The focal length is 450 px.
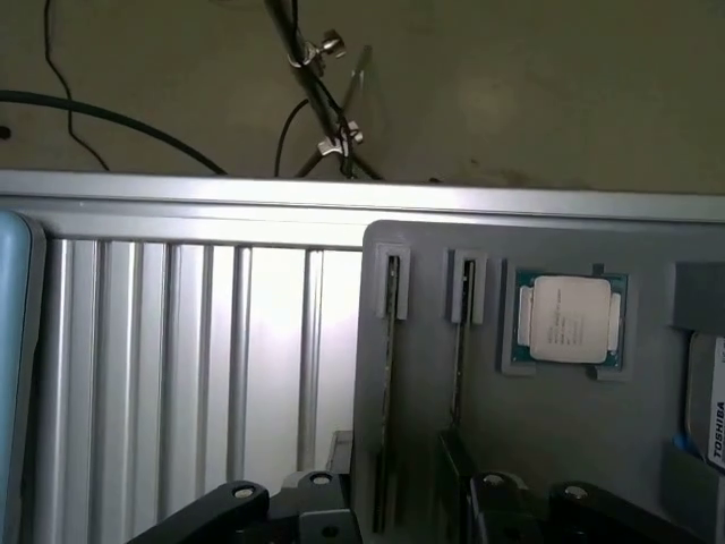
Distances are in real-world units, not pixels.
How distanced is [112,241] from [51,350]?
0.235 ft

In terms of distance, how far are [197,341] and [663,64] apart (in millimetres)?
1290

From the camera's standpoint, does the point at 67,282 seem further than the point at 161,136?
No

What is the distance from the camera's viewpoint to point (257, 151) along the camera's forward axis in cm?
112.5

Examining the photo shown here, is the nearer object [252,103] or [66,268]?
[66,268]

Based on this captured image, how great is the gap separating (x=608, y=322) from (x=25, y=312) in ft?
0.963

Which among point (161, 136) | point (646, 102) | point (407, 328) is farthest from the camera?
point (646, 102)

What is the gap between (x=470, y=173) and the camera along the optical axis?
109.0cm

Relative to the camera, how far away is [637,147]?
3.516ft

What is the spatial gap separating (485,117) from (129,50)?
92.8 cm

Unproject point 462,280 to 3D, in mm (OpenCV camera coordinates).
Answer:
(48, 2, 213)

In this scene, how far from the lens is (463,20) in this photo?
1093 millimetres

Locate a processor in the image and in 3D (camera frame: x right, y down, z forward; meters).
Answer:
(566, 321), at (0.101, 0.022, 0.218)

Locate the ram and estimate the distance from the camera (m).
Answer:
[389, 374], 0.225 m

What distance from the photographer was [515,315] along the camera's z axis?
22.1 cm

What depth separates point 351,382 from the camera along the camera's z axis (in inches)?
9.64

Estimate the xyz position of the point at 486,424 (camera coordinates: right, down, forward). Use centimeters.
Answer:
(6.5, 7.7, 23.3)

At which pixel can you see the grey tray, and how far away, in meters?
(544, 432), 0.232 meters

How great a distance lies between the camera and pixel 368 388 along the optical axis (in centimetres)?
23.4

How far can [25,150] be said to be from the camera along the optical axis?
1.148 meters
